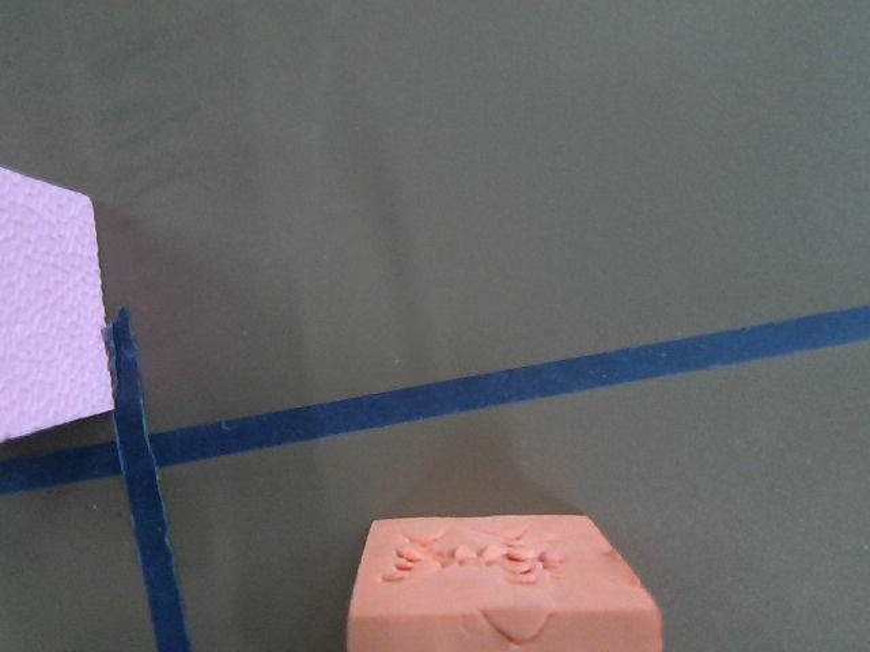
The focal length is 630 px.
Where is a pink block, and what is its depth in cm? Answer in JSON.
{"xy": [491, 583], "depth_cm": 13.5}
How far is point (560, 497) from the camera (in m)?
0.18
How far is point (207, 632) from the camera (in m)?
0.18
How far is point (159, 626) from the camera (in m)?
0.18
